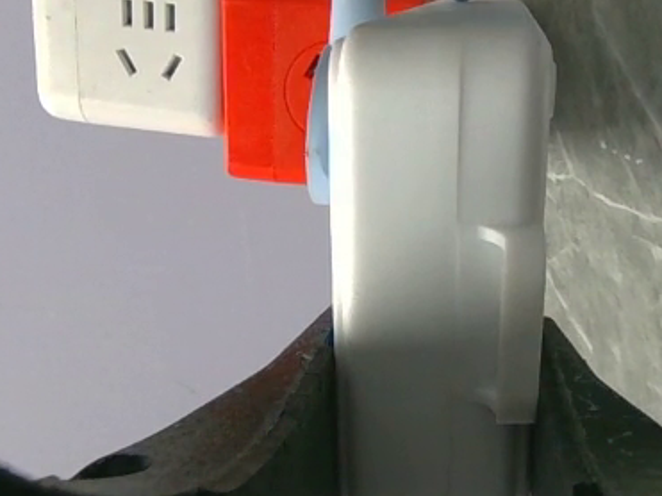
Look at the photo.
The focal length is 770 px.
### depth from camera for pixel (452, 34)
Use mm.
Approximately 100mm

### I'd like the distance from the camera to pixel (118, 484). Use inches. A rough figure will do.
Approximately 3in

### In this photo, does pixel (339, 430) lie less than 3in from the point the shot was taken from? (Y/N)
N

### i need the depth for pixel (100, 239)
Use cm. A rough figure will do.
Approximately 66cm

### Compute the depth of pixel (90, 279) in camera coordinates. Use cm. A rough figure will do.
Approximately 66cm

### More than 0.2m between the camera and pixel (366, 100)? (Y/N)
N

